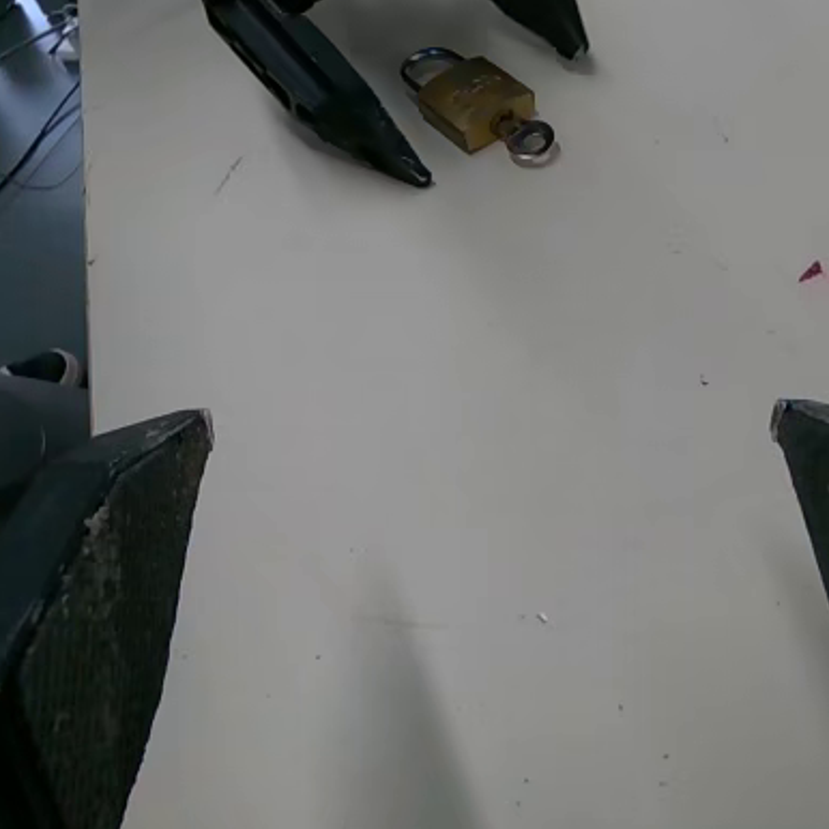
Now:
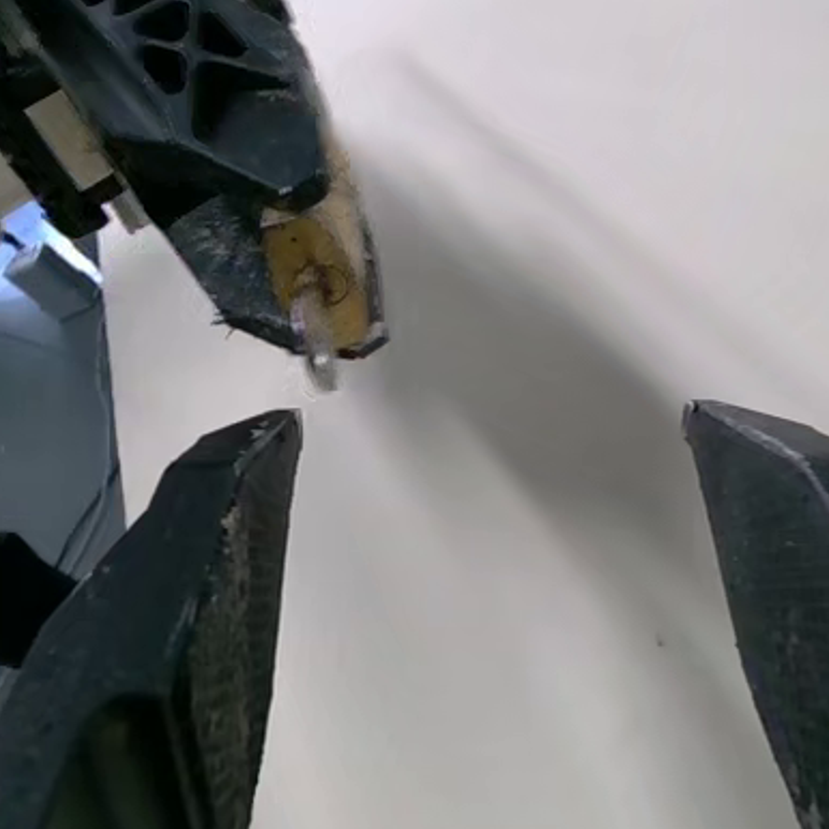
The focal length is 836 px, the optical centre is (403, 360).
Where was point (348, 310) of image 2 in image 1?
moved
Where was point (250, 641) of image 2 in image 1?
on the gripper
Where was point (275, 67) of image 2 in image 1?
moved
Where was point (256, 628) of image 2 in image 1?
on the gripper
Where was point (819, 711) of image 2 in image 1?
on the gripper
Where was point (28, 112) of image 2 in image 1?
out of view
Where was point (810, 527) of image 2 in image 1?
on the gripper
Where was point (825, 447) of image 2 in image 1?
on the gripper
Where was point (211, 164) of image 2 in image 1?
on the gripper
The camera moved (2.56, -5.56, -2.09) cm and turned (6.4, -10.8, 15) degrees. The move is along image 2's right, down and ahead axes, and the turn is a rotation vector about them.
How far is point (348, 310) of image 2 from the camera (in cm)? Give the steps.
Same point in image 1: it moved, so can't triangulate
Depth ≈ 11.0 cm
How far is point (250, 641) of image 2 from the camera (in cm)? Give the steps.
Same point in image 1: it moves with the camera, so can't triangulate
Depth ≈ 7.4 cm
